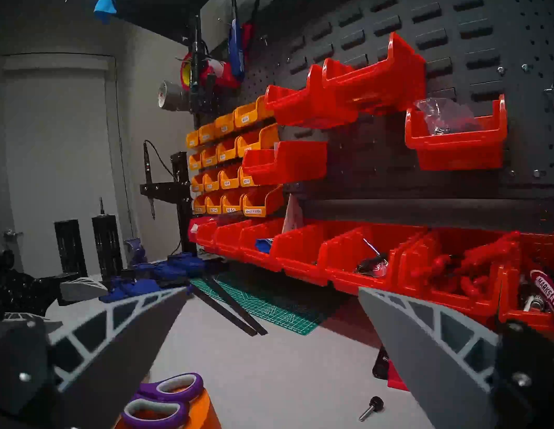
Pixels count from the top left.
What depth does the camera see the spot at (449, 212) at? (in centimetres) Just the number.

39.3

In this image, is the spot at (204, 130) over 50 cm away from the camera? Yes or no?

yes

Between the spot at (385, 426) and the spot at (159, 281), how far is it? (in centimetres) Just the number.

54.9

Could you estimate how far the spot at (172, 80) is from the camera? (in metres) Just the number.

1.345

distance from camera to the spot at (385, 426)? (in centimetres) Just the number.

21.4

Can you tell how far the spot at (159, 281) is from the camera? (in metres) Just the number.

0.592

